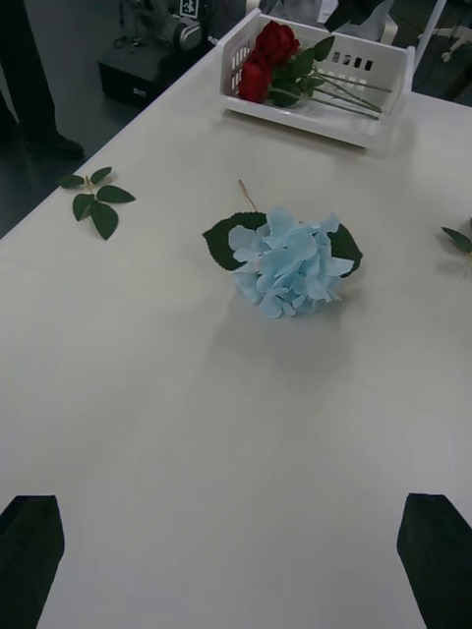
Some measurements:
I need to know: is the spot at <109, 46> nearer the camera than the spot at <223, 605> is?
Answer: no
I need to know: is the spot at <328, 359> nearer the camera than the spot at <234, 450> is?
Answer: no
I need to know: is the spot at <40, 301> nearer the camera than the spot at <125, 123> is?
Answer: yes
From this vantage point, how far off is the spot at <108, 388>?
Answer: 41.7 cm
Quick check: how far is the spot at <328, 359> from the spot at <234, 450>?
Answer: 16.1 cm
